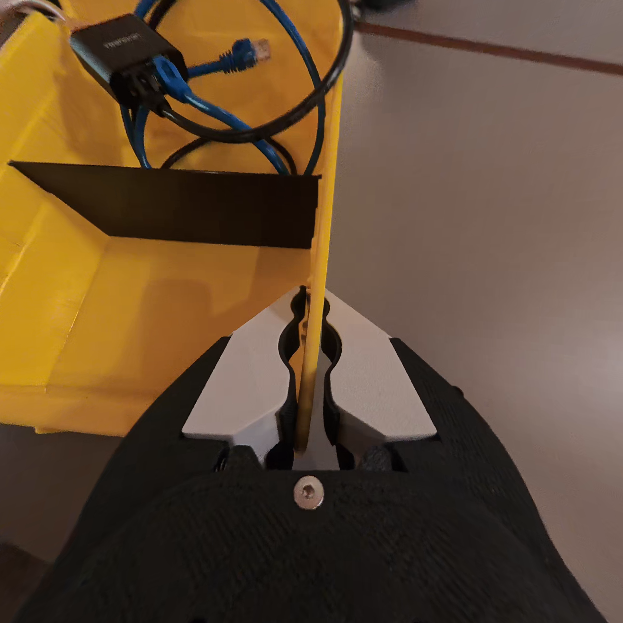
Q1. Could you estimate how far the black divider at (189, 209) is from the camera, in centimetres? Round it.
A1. 18 centimetres from the camera.

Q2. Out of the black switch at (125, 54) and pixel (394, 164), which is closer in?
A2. Closer: the black switch at (125, 54)

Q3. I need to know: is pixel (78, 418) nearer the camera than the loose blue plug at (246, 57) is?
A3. Yes.

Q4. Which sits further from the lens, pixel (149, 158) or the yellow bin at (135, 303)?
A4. The farther one is pixel (149, 158).

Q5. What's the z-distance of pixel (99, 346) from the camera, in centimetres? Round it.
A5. I'd say 20 centimetres.

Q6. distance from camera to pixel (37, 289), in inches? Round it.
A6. Maybe 7 inches.

